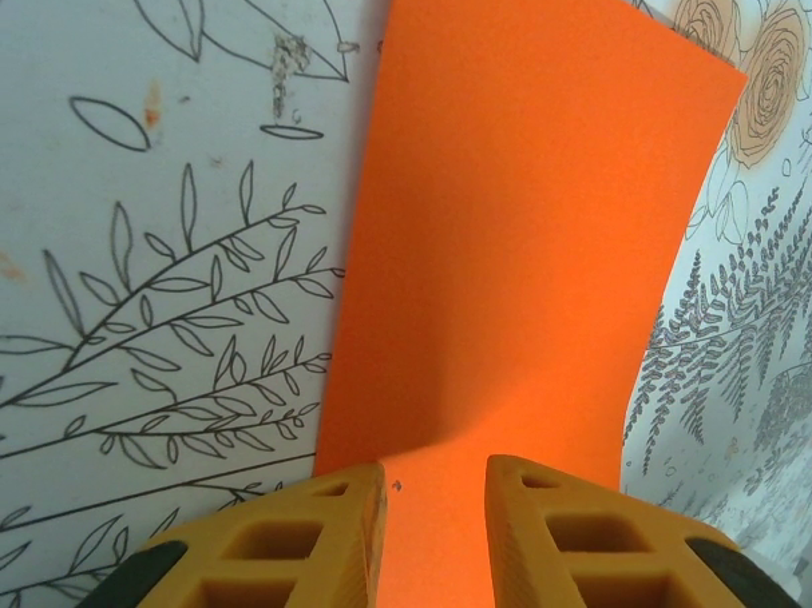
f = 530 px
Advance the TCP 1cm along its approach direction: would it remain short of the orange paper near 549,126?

yes

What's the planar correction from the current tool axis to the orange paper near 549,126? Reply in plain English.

The sideways and vertical offset from the gripper's axis to the orange paper near 549,126 is 1.9cm right and 5.8cm up.

